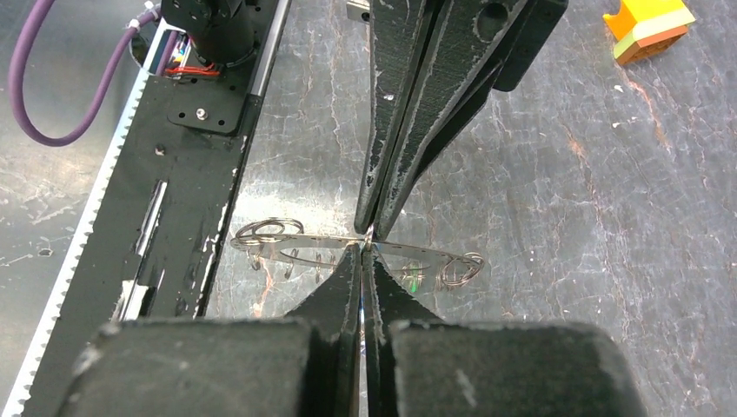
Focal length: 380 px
(1) How much more distant from the viewpoint is the surface at (328, 22) than the surface at (86, 338), in cm?
Solution: 10 centimeters
(2) Distance, the surface at (178, 190) to the surface at (86, 338), in cm?
Solution: 15 centimeters
(3) please estimate depth for the surface at (178, 190)
[cm]
Solution: 36 centimeters
(4) Is the surface at (79, 198) less than 90 centimeters from the camera? Yes or no?
Solution: Yes
(5) Guess how far the surface at (37, 68) is from the lens. [cm]
Solution: 38 centimeters
(6) The surface at (496, 291) — depth, in cm?
Solution: 35 centimeters
